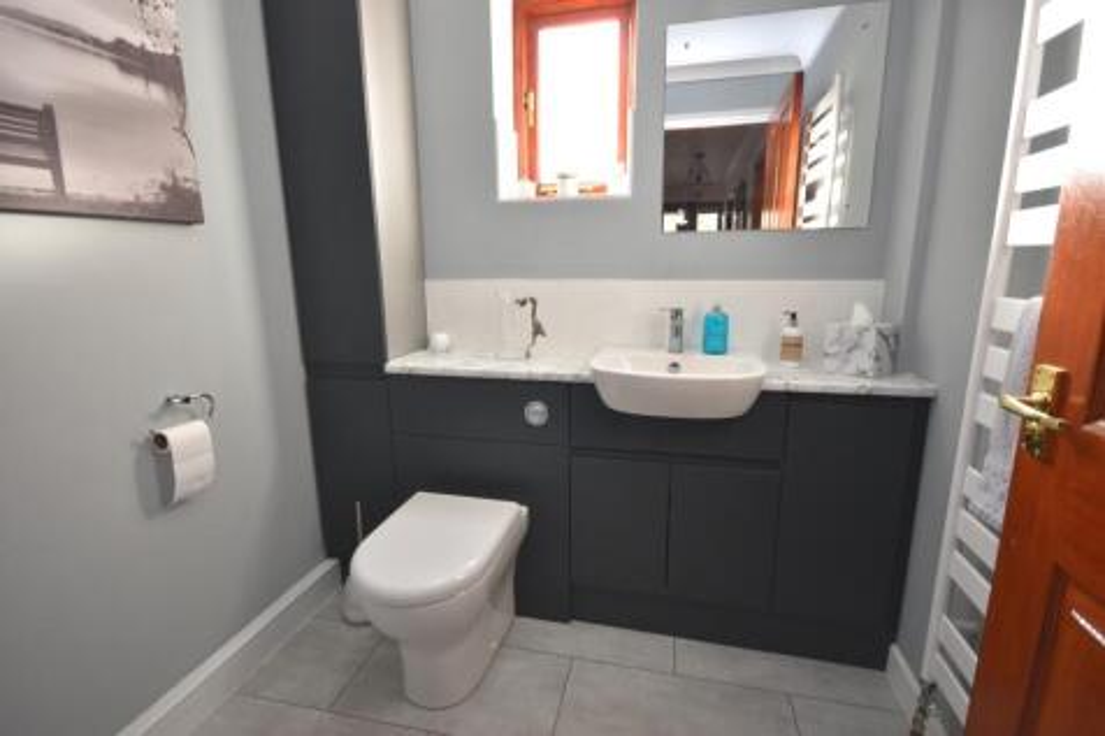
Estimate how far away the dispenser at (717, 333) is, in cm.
151.8
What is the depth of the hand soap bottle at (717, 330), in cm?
151.8
